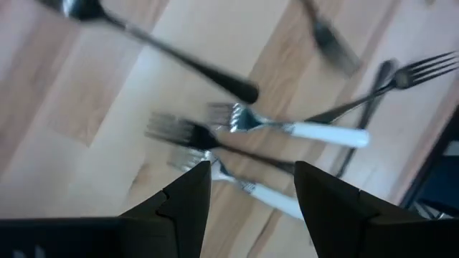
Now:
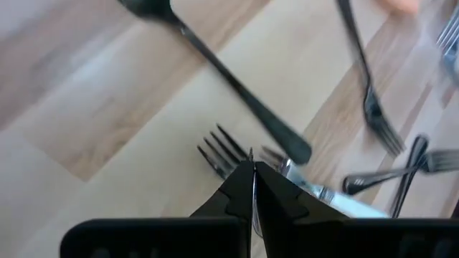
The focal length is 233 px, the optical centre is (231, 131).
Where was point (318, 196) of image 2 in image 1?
[272, 127]
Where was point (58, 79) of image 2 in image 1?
[50, 85]
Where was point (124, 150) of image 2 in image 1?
[106, 121]
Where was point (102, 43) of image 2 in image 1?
[67, 51]
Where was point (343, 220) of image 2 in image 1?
on the gripper
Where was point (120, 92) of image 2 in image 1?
[90, 82]
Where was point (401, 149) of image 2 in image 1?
[367, 68]
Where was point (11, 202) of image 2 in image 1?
[52, 163]
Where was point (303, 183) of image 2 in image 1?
[256, 119]
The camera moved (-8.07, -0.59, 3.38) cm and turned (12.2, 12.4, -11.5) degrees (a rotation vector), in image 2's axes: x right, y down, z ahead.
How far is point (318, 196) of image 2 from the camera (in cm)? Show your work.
In image 1: (272, 127)
Lens distortion: small
Without the rotation = (272, 127) rotated by (-12.2, -12.4, 11.5) degrees = (217, 180)
Disparity in x = 217 − 318 = -101 px
Pixels from centre = 217 − 231 = -14 px
Depth = (focal length × move right − pixels from centre × move ahead) ÷ disparity = (233 × (-8.07) − (-14) × 3.38) ÷ (-101) = (-1880.31 − (-47.32)) ÷ (-101) = -1832.99 ÷ (-101) = 18.1 cm
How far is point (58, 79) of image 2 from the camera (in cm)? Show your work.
In image 1: (50, 85)
Lens distortion: small
Without the rotation = (50, 85) rotated by (-12.2, -12.4, 11.5) degrees = (-27, 84)
Disparity in x = -27 − 58 = -85 px
Pixels from centre = -27 − 231 = -258 px
Depth = (focal length × move right − pixels from centre × move ahead) ÷ disparity = (233 × (-8.07) − (-258) × 3.38) ÷ (-85) = (-1880.31 − (-872.04)) ÷ (-85) = -1008.27 ÷ (-85) = 11.9 cm
